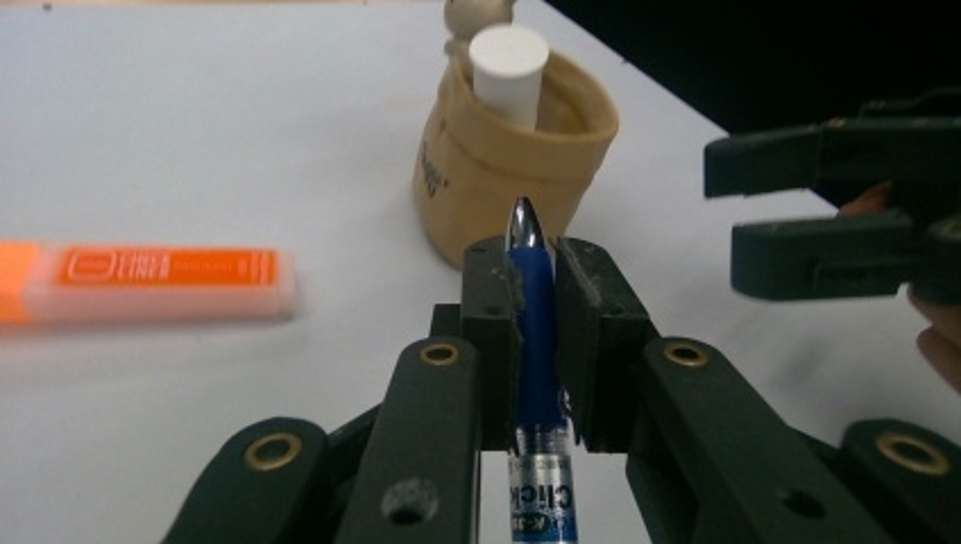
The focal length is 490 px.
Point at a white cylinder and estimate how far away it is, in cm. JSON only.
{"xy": [511, 71], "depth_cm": 15.9}
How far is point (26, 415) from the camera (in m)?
0.143
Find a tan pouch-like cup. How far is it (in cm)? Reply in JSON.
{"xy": [511, 171], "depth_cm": 18.0}
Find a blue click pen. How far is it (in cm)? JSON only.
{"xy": [533, 341], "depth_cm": 8.8}
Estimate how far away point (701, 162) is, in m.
0.358
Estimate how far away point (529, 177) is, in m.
0.183
